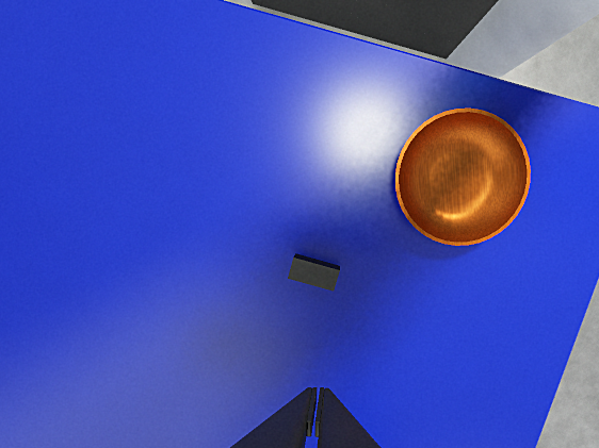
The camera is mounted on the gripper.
Reaching the bowl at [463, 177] means the fingers travel 0.112 meters to the right, 0.079 meters up and 0.240 meters forward.
The block lies ahead of the gripper tips, along the gripper axis, by 0.216 meters.
The block lies to the gripper's left.
The forward offset of the surface at [50, 198] from the gripper's fingertips along the gripper's pointing direction is 0.231 meters.
Relative to where the gripper currently aims, the surface at [50, 198] lies 0.258 meters to the left and 0.060 meters up.
The sideways correction needed to align the end effector with the surface at [403, 198] is 0.057 meters to the right.
From the end effector fingertips to the surface at [486, 191] it is 0.283 meters.
Measured along the approach axis, the fingertips are short of the surface at [403, 198] by 0.221 meters.
